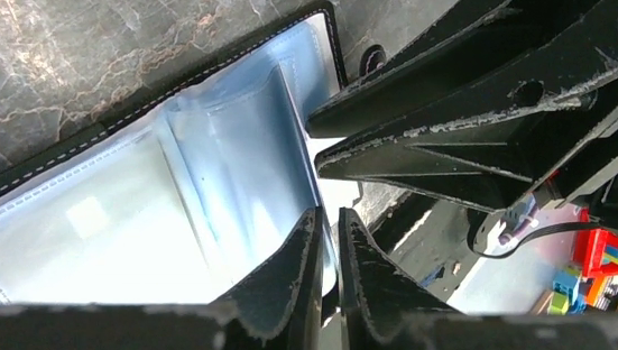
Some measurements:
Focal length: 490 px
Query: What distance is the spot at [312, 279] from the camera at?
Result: 3.6 inches
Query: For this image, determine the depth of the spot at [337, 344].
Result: 11.3 inches
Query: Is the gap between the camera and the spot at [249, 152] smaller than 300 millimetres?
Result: yes
